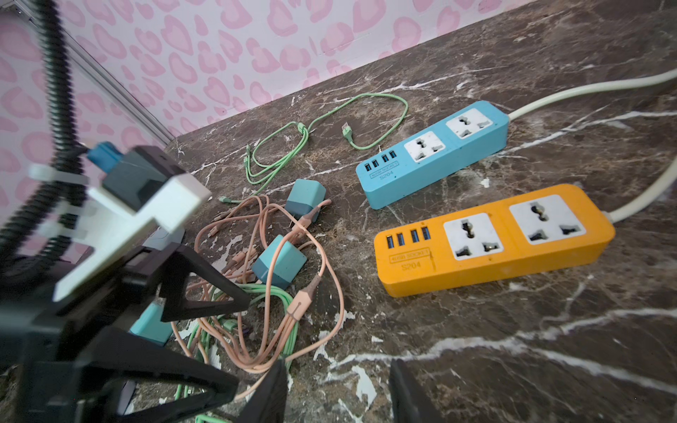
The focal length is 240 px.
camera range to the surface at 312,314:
23.9 centimeters.
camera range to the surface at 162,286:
21.4 centimeters.
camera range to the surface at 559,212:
17.2 centimeters.
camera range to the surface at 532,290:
17.9 centimeters.
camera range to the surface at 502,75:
31.7 centimeters.
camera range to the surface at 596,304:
16.1 centimeters.
